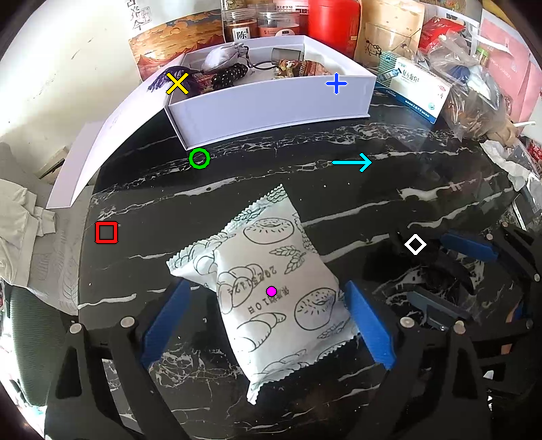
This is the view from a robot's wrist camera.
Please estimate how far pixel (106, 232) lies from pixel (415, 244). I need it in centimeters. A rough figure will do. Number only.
29
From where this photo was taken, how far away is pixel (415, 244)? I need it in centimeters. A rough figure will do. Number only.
14
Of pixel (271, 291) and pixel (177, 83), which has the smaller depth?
pixel (271, 291)
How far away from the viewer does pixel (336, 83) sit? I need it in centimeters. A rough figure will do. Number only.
17
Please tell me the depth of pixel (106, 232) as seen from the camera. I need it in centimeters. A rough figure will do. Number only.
16
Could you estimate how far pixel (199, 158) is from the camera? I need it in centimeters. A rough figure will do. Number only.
20
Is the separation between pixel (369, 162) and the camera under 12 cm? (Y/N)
N
